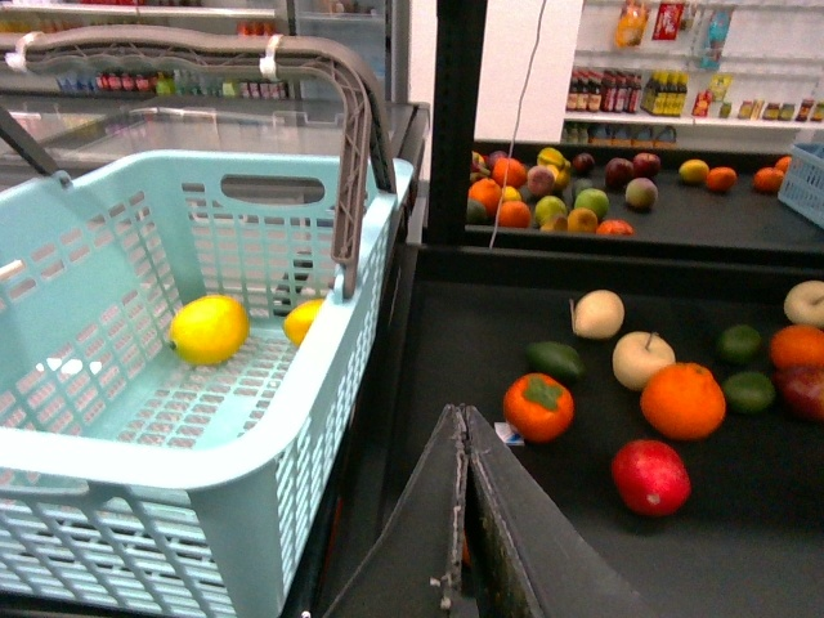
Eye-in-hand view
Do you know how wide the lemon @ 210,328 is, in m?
0.073 meters
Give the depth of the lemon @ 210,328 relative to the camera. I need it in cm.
49.2 centimeters
